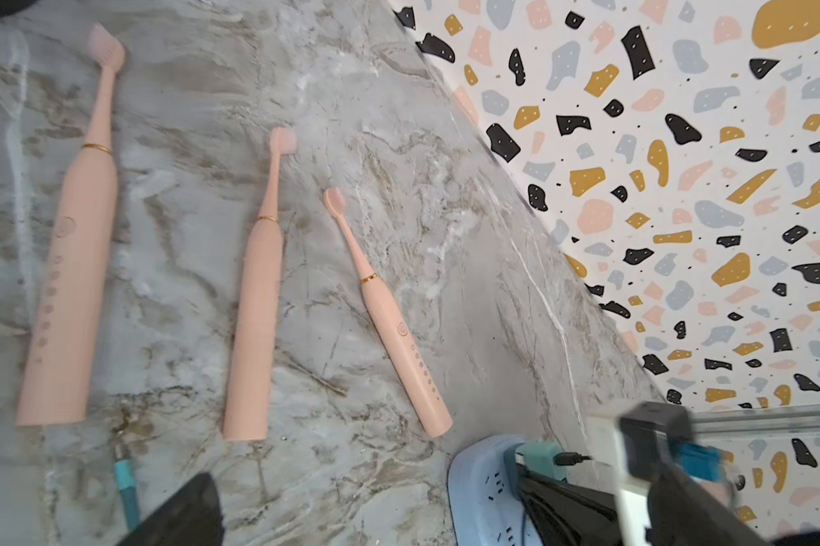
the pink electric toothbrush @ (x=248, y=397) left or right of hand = Left.
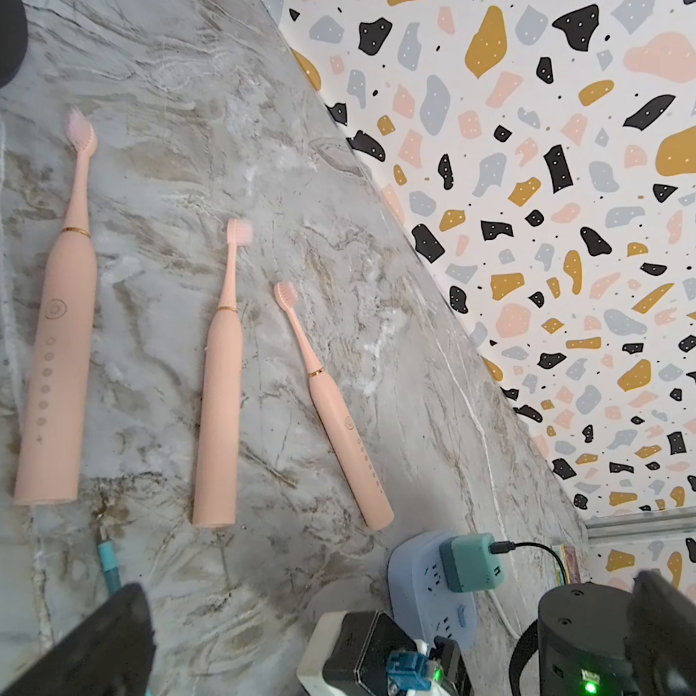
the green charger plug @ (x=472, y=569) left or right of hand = Right.
